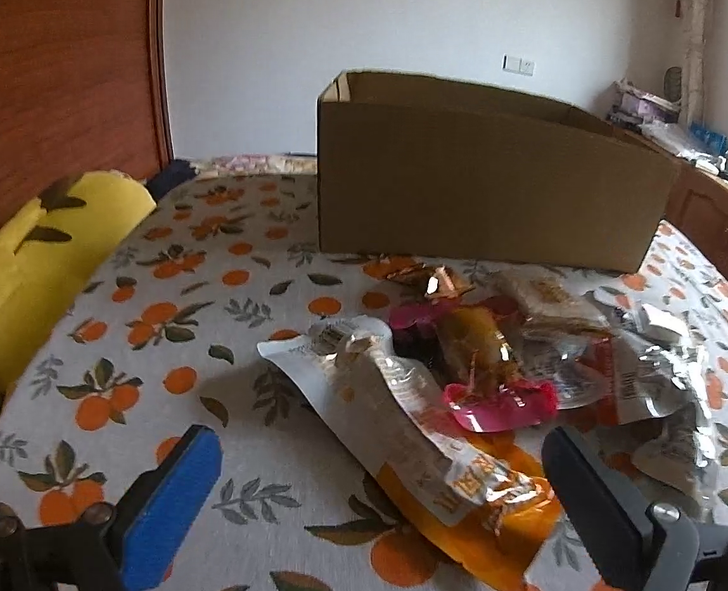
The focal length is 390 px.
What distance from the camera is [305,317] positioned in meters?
0.244

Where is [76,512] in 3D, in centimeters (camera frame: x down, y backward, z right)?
(9.9, -12.5, -13.9)

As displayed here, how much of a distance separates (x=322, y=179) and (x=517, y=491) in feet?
0.746

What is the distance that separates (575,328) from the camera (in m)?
0.199

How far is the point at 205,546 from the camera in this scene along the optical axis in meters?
0.126

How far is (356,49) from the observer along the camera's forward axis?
5.490ft

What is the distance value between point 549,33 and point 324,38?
1.173 m

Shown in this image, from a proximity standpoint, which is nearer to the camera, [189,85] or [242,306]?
[242,306]

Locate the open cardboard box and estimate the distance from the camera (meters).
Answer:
[483, 196], 0.270 meters

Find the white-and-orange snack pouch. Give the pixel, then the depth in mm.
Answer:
(407,431), 157 mm

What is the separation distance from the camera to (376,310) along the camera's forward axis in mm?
253

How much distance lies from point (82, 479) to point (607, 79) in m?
2.519

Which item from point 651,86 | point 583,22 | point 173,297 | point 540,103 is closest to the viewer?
point 173,297

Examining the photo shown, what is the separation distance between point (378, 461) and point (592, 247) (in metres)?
0.264

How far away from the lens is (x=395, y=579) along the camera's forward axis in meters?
0.121

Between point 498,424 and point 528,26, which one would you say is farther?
point 528,26

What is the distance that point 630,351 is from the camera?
18.4 centimetres

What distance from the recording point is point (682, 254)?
36.6 centimetres

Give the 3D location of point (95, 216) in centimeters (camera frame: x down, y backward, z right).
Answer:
(-11.8, -45.3, -38.4)

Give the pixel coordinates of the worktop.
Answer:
[135,380]
